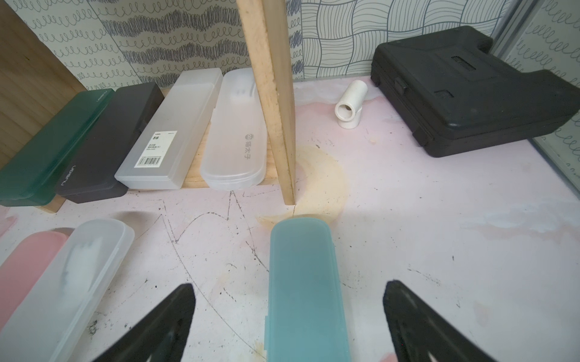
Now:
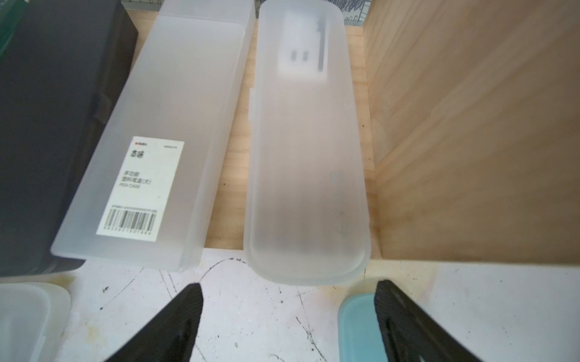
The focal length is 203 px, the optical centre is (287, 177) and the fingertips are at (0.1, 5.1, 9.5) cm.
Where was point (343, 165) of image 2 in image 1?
[254, 131]
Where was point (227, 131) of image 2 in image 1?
[201, 128]
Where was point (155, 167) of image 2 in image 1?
[163, 141]
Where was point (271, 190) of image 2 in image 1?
[215, 145]
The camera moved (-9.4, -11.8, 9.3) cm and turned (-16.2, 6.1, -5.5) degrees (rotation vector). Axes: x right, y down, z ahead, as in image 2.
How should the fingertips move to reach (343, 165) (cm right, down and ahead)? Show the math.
Match in image 1: (254, 131)
Lens distortion: small
Without the rotation = (254, 131) rotated by (16.2, -6.1, 5.5) degrees = (234, 58)
Shift in x = 234 - 343 = -109 px
Pixels from centre = 234 - 287 = -53 px
Depth = (focal length * move right - pixels from centre * move ahead) / shift = (203 * (-9.4) - (-53) * 9.3) / (-109) = (-1908.2 - (-492.9)) / (-109) = -1415.3 / (-109) = 13.0 cm
Right of the camera = (x - centre x) * depth / focal length = (343 - 287) * 13.0 / 203 = 3.6 cm
Down from the camera = (y - centre y) * depth / focal length = (165 - 177) * 13.0 / 203 = -0.8 cm
From the fingertips = (right, down, depth) - fingertips = (3.6, -0.8, 13.0) - (0.1, 5.1, 9.5) = (3.5, -5.9, 3.5) cm
Between the fingers? no
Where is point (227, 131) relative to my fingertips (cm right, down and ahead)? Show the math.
Match in image 1: (201, 128)
Lens distortion: small, but non-square pixels can throw off triangulation
Estimated depth ≈ 14.5 cm
Right of the camera ≈ -4.3 cm
Down from the camera ≈ -3.1 cm
From the fingertips = (right, down, depth) - fingertips = (-4.3, -3.1, 14.5) - (0.1, 5.1, 9.5) = (-4.4, -8.2, 5.0) cm
Between the fingers? no
